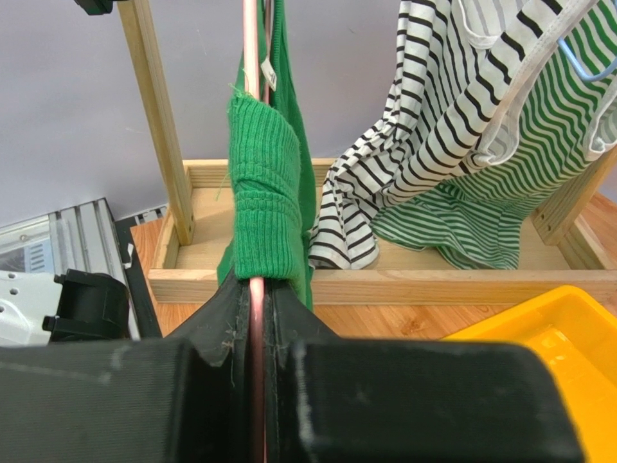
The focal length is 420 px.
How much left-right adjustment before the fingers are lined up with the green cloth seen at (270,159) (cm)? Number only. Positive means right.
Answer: 0.3
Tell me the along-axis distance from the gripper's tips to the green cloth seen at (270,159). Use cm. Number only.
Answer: 1.1
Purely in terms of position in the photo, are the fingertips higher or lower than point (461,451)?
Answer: higher
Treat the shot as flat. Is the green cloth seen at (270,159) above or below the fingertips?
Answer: above
